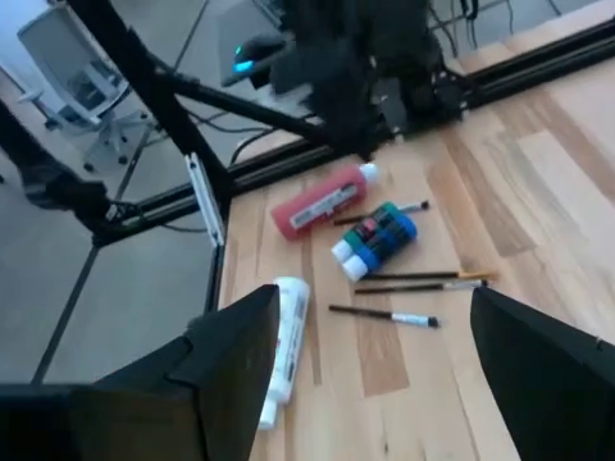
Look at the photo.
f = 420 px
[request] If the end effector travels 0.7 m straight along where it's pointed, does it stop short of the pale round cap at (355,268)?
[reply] No.
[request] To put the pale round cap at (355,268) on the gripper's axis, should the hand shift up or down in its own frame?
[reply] Down.
